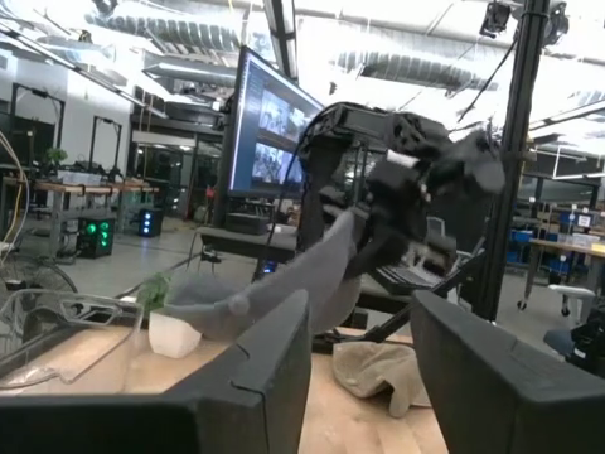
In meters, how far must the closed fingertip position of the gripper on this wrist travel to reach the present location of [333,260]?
0.350

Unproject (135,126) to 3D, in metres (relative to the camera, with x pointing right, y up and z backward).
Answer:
(-2.396, 1.438, -5.963)

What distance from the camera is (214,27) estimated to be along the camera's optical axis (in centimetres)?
464.5

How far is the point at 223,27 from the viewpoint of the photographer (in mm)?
4626

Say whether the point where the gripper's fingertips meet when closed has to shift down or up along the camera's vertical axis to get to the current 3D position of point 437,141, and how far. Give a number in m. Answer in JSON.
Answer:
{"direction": "up", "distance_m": 0.133}

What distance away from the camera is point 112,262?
4.735 meters

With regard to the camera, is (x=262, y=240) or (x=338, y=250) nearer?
(x=338, y=250)

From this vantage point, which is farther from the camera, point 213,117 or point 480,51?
point 213,117

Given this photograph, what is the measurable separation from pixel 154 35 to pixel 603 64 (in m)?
5.035

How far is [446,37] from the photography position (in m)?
4.573

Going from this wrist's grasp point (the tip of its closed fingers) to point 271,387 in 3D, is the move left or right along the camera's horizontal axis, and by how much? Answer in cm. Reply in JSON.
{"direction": "left", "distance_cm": 1.9}

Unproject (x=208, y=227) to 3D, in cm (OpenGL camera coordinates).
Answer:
(-29.3, -0.3, -129.3)

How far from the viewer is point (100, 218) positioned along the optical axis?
196.78 inches

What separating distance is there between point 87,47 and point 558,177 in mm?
6501

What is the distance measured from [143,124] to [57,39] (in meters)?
1.404

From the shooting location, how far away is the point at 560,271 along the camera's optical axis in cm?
522.6

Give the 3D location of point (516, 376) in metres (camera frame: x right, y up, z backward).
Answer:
(0.032, -0.022, -0.059)

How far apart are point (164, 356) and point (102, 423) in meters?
0.679

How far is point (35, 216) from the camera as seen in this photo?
4637 mm

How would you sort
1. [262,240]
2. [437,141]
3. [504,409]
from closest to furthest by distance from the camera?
[504,409] < [437,141] < [262,240]

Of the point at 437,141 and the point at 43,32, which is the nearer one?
the point at 437,141

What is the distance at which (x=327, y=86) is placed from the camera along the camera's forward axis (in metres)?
5.124

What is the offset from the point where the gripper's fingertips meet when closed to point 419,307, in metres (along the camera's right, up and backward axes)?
(0.014, 0.001, 0.012)

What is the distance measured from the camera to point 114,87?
5.824 m

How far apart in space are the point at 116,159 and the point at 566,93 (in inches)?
227.22

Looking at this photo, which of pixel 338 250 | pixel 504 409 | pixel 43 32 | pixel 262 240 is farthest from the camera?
pixel 43 32

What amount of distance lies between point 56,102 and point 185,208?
2123 mm
